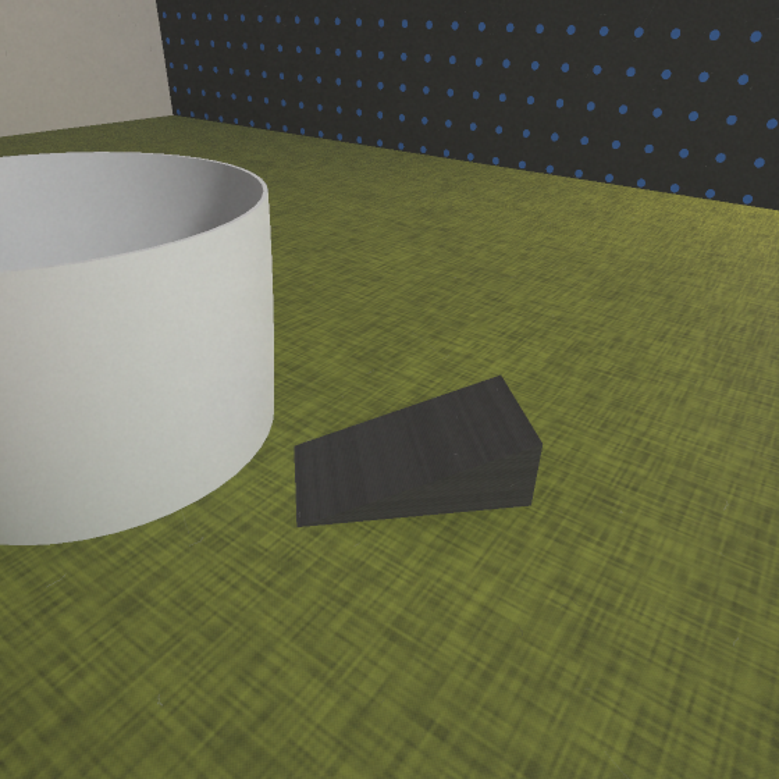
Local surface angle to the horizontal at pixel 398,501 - 89 degrees
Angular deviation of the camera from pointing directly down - 58 degrees
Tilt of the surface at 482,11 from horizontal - 90 degrees
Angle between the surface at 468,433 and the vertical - 72 degrees
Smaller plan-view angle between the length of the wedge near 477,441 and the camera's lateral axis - 9 degrees
